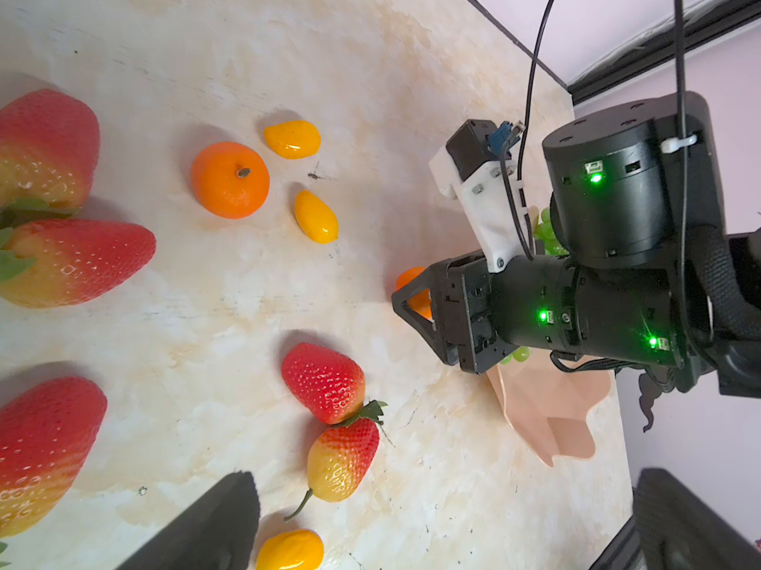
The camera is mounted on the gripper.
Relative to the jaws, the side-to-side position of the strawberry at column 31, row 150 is 16.9 cm left.
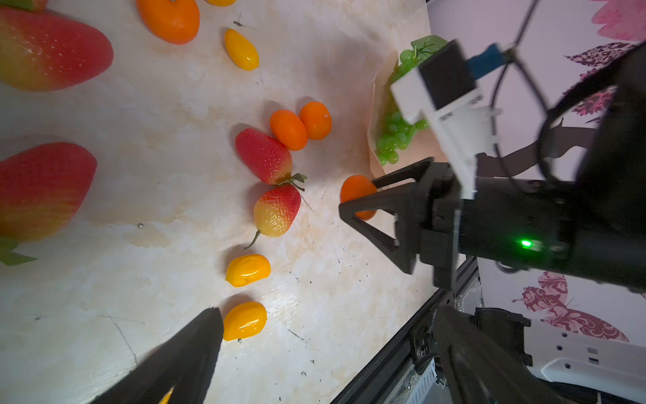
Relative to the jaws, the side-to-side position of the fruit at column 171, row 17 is 11.7 cm left.
